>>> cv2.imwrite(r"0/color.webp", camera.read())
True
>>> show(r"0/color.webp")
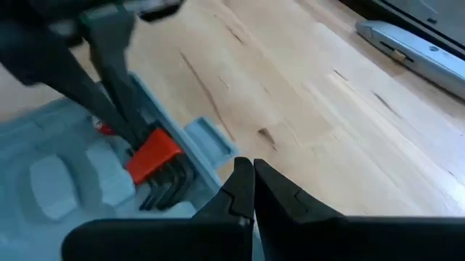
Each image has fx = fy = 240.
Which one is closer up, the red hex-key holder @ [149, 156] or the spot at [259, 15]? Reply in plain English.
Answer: the red hex-key holder @ [149, 156]
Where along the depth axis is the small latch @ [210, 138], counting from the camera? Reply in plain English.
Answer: 158 millimeters, roughly.
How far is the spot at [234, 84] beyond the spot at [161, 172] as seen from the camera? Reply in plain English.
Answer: 70 millimeters farther.
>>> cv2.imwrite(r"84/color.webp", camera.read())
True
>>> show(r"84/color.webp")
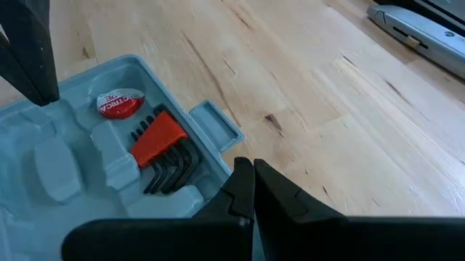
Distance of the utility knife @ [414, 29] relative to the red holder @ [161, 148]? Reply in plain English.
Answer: 257 millimeters or so.
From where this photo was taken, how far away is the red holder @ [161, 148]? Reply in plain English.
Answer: It's about 152 millimeters away.
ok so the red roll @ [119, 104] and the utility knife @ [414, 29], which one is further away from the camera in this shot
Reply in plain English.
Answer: The utility knife is further away.
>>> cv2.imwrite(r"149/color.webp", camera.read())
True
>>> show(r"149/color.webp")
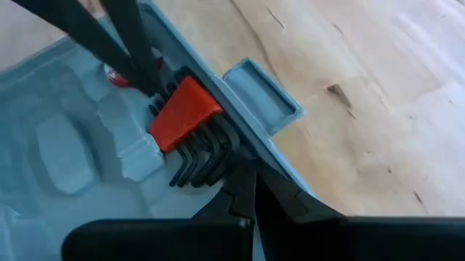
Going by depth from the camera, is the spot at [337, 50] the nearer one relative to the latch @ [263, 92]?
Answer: no
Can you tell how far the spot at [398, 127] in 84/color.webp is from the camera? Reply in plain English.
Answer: Its depth is about 184 millimeters.
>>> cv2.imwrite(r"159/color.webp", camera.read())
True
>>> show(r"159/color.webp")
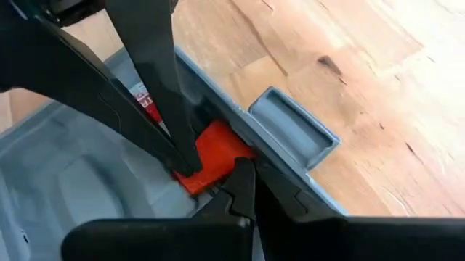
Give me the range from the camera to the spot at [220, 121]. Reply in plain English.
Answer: Roughly 139 millimeters.
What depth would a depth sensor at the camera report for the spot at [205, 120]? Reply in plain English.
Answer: It's 147 millimeters away.
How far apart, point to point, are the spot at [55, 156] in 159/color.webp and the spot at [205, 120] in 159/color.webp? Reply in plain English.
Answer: About 86 millimeters, straight-line.
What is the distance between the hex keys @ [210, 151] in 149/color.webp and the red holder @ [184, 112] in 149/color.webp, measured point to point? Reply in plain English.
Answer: Approximately 23 millimeters.
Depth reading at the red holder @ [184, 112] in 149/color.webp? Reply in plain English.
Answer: I'd say 117 millimeters.
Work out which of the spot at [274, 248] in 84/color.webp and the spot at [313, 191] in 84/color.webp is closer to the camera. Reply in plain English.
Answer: It's the spot at [274, 248] in 84/color.webp.
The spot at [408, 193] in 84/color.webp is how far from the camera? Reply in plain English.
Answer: Depth: 156 millimeters.
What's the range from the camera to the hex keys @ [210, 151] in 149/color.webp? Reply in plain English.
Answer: 115 millimeters from the camera.
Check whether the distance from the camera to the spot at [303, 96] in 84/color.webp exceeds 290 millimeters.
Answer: no
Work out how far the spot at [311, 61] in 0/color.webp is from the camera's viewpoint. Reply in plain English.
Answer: Somewhere near 244 millimeters.
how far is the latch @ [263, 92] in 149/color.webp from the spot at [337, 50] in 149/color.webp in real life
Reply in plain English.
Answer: Somewhere around 67 millimeters.
